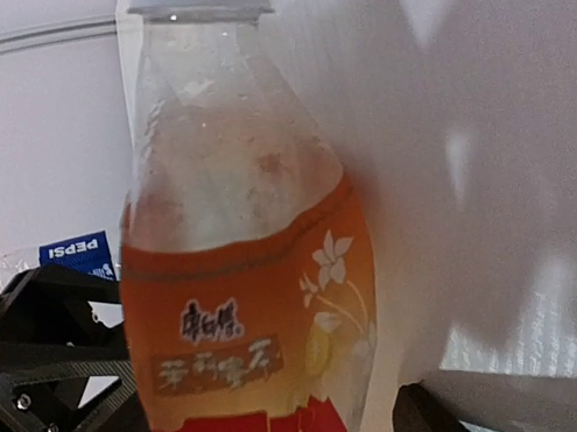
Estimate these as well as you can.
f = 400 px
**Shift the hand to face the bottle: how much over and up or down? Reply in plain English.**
0.2 cm to the left and 3.7 cm up, then it's aligned.

